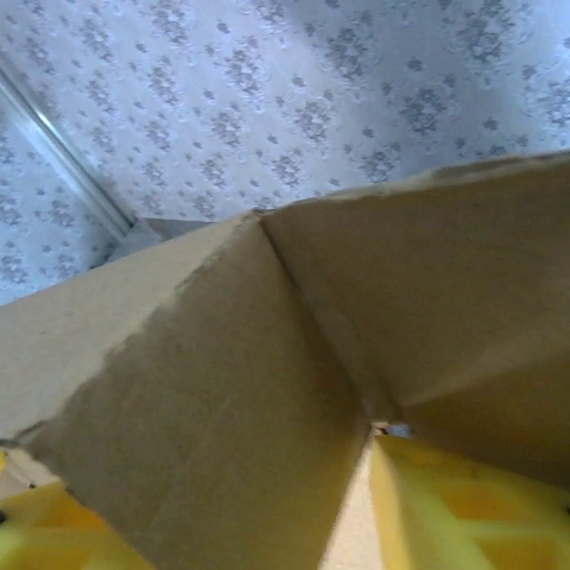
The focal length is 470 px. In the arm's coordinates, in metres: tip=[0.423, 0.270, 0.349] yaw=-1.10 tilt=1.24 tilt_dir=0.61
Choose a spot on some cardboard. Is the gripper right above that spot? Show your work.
Cardboard: at (196, 380)
Where the gripper would land: (285, 461)
Offset right in the image ≈ 0.004 m
Offset up in the image ≈ -0.007 m, after correcting for the viewing angle (in raw pixels, the point is above the landing spot)
Image right, in the arm's axes = (cos(yaw), sin(yaw)) = (cos(-1.10), sin(-1.10)) = (0.454, -0.891)
Image up, in the arm's axes = (-sin(yaw), cos(yaw)) = (0.891, 0.454)
Move = offset right · image right + offset up · image up = 0.004 · (0.454, -0.891) + (-0.007) · (0.891, 0.454) = (-0.004, -0.007) m
New position = tip + move = (0.423, 0.270) + (-0.004, -0.007) = (0.419, 0.263) m
Distance to move = √((-0.004)² + (-0.007)²) = 0.008 m
Lined up (within 0.02 m)? 0.008 < 0.02, so yes
